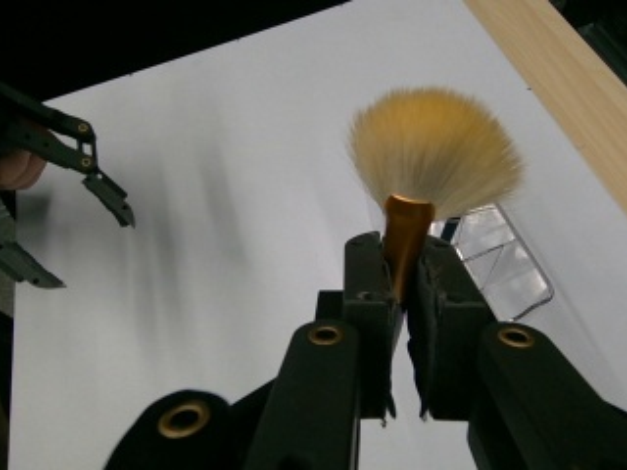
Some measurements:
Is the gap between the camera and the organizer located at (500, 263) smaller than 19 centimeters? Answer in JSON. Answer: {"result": false}
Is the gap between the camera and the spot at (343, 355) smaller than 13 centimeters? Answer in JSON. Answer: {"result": true}
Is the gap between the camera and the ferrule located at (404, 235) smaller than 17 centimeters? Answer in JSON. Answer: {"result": true}
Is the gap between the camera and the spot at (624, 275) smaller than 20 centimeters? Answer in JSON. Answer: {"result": false}
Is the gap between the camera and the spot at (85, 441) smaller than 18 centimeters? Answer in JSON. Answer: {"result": false}
